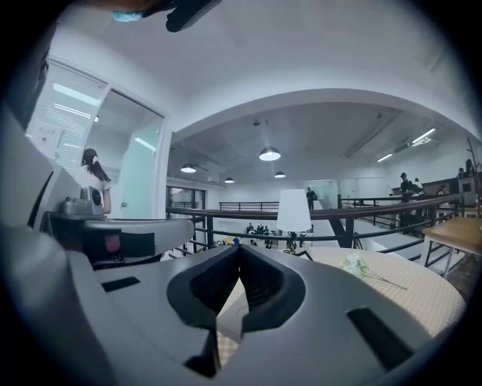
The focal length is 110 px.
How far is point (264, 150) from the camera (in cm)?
245.7
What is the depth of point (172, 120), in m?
1.392
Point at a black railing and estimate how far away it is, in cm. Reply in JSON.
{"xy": [317, 215], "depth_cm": 76.4}
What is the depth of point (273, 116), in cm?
244.8
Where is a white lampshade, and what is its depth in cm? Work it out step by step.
Location: (294, 213)
Endpoints: (294, 189), (294, 231)
Span in the image = 231 − 189 = 42 px
True span ≈ 16.5 cm
Depth = focal length × true span ÷ span in the image = 110 × 16.5 ÷ 42 = 43.2 cm
